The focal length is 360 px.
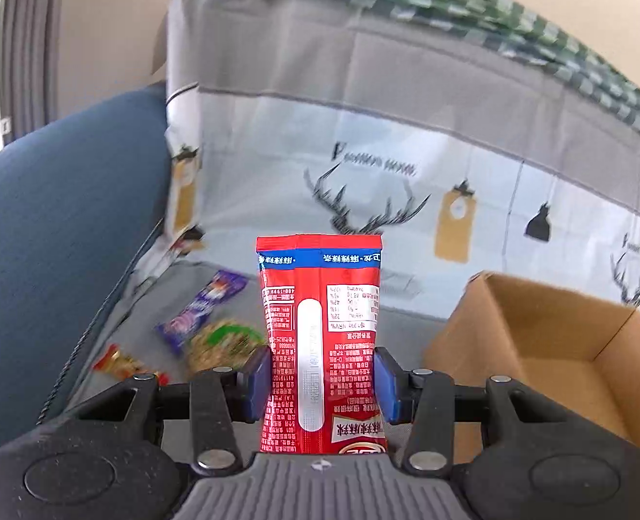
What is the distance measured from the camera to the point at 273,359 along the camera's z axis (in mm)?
143

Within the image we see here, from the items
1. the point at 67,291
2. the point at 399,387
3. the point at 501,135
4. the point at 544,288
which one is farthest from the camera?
the point at 501,135

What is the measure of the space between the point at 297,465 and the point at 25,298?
23.1 cm

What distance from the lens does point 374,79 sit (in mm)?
481

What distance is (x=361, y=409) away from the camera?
5.38 inches

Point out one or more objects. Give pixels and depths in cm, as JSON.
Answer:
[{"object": "cardboard box", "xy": [552, 332], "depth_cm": 35.3}, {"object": "sofa seat", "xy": [406, 336], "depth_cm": 40.5}, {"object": "red snack packet", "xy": [320, 332], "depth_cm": 14.8}]

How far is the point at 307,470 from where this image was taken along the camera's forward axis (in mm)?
58

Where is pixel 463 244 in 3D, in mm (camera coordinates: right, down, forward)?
(227, -25, 540)

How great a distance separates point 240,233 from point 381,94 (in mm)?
290

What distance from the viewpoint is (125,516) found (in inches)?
1.61

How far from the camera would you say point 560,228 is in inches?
21.33

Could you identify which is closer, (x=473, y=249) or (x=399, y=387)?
(x=399, y=387)

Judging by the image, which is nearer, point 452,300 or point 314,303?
point 314,303

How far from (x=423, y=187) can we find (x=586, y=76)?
0.395 meters

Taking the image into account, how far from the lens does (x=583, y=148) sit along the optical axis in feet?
1.658

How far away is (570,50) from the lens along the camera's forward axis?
447 mm

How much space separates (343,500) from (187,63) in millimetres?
505

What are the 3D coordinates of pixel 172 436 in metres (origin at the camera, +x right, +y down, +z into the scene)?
(-0.114, 0.135, 0.237)
